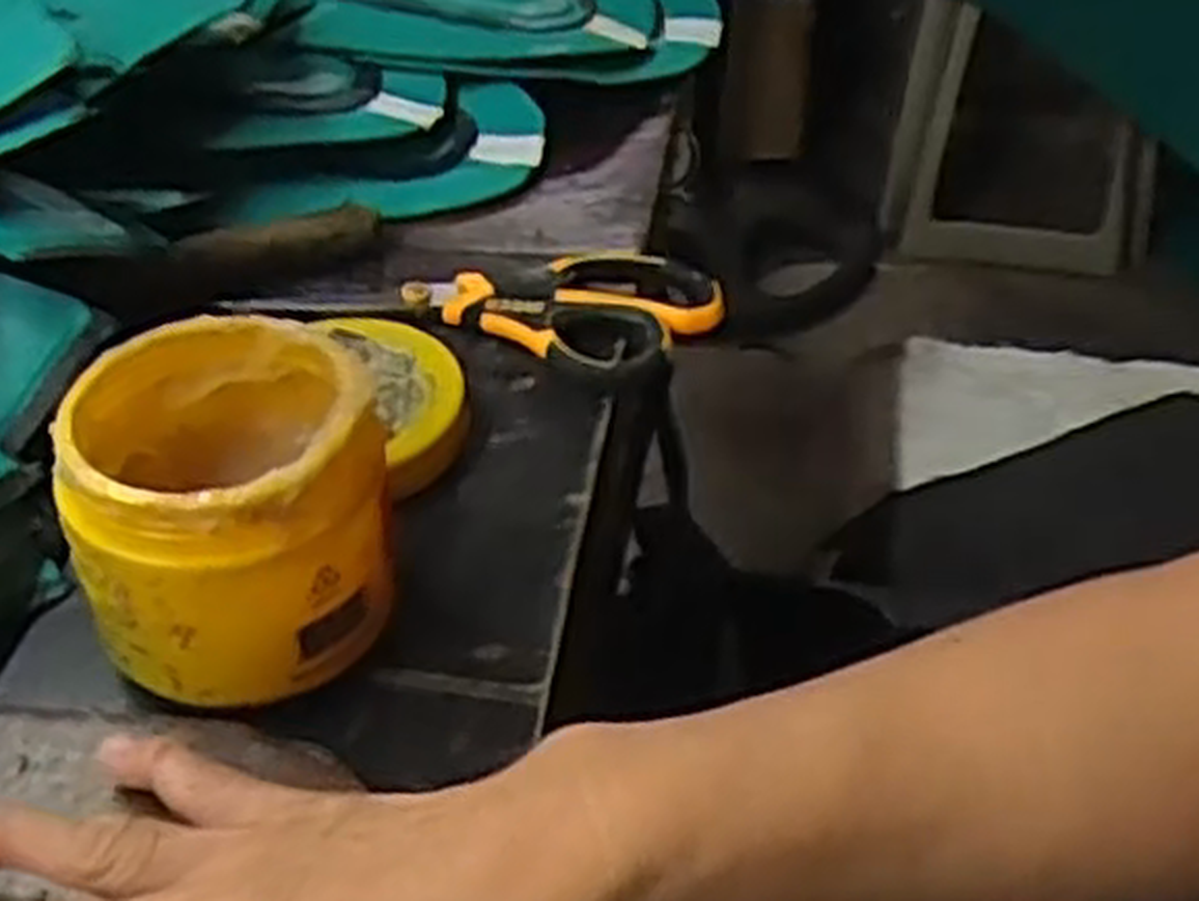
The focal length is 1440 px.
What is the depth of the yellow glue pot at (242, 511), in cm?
42.5
